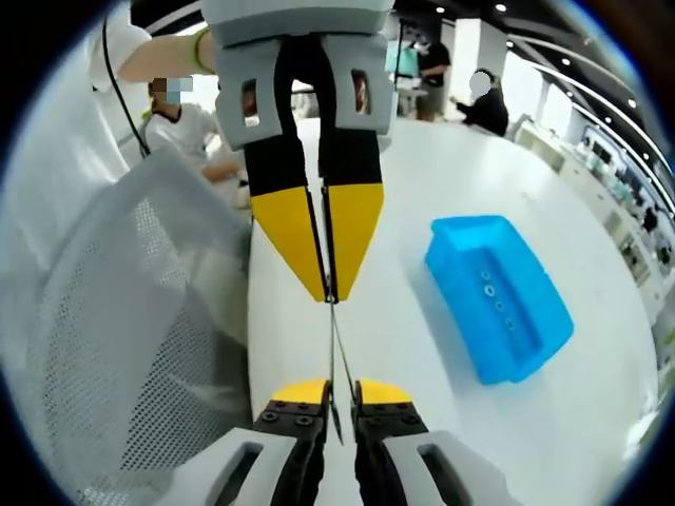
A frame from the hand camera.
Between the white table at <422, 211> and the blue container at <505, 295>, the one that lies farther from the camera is the white table.
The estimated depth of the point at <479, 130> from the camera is one thousand three hundred millimetres.
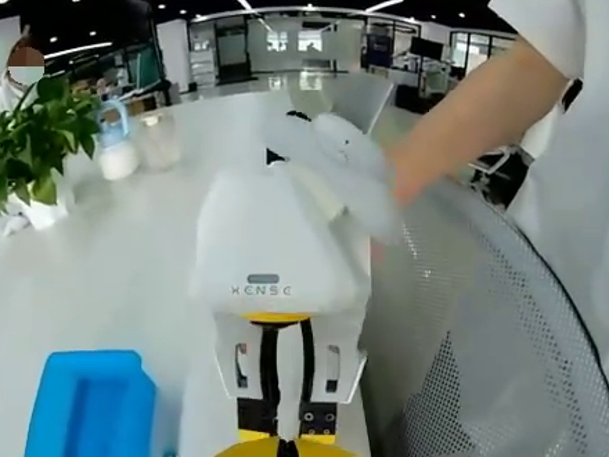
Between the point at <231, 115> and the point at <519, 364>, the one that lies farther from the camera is the point at <231, 115>.
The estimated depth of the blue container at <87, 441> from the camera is one hundred sixty-four millimetres.
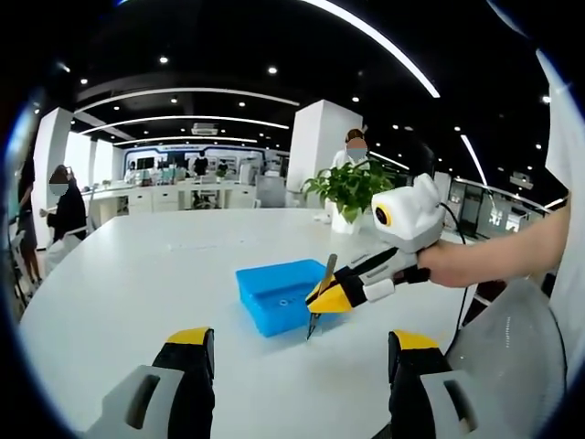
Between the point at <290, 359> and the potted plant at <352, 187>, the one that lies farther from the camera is the potted plant at <352, 187>.
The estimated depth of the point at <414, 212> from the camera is one hundred seventy-five millimetres.
